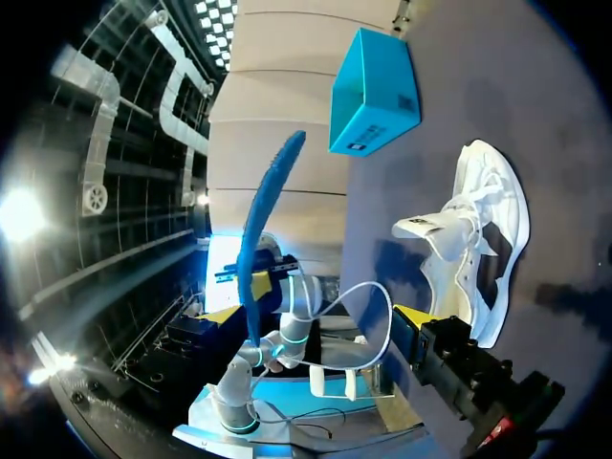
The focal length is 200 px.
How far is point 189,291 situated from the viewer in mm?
6056

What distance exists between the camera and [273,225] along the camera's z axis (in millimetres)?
1978

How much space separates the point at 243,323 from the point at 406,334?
92mm

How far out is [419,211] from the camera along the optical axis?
39.7cm

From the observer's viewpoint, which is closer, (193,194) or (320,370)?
(320,370)

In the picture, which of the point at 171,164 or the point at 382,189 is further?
the point at 171,164

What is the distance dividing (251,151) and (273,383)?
9.174ft

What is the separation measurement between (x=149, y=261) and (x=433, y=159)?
6225 millimetres

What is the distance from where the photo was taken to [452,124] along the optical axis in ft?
0.88

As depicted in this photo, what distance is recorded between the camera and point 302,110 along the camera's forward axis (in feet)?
5.29

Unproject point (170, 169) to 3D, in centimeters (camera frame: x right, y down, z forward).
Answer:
(-429.4, -189.1, 441.1)

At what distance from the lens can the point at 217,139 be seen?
158.9 centimetres

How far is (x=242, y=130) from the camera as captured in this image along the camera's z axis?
1588 millimetres

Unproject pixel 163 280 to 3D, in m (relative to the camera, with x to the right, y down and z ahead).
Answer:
(-4.748, 1.375, 4.633)

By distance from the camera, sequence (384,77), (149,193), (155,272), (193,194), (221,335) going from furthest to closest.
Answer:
(193,194)
(155,272)
(149,193)
(384,77)
(221,335)

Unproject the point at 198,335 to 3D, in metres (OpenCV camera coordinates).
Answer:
(-0.048, 0.039, 0.061)

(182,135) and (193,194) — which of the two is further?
(193,194)

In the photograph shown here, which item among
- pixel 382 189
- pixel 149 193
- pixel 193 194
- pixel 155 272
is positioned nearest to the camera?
pixel 382 189

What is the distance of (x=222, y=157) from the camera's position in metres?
1.67

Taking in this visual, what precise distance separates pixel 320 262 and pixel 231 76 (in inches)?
92.83

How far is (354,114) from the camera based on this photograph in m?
0.68

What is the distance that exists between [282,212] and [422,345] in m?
1.94

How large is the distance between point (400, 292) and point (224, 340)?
1.501ft
